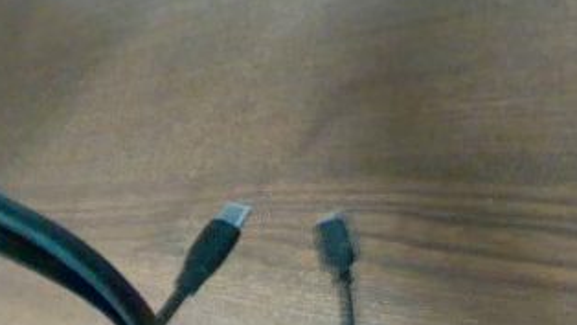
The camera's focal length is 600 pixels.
If I'm looking through this camera, how far away is point (265, 134)? Measure in inches. -> 12.8
If I'm looking through this camera, how far away is point (212, 215)? Measure in inches. -> 13.2
If I'm looking through this camera, how far away is point (289, 63)? Measure in inches. -> 13.1
If I'm looking through this camera, how far away is point (56, 305)? Measure in inches. -> 16.3
If I'm looking through this camera, how far away is point (243, 92)? Measure in inches. -> 13.8
If I'm looking through this camera, how far away is point (169, 39)? Measure in inches. -> 16.8
What distance separates point (394, 67) from the camera? Measure in inches. -> 11.0
